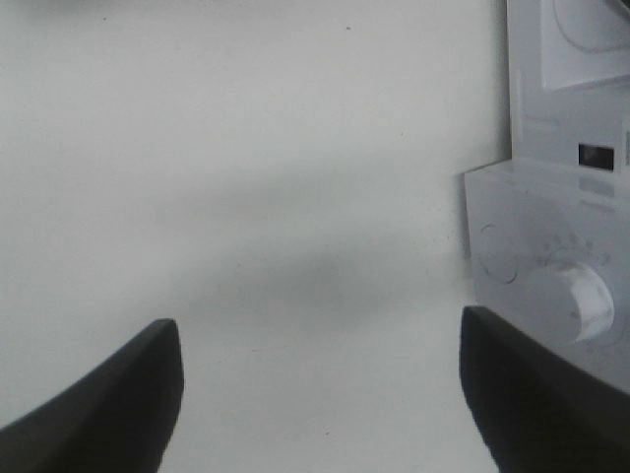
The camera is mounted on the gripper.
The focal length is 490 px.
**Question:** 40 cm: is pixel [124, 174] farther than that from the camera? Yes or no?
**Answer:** no

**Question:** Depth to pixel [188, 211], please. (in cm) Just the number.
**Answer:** 28.8

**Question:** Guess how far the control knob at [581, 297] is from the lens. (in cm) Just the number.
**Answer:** 21.8

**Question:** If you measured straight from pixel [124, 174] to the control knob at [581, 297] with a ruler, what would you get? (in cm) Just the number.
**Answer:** 23.6

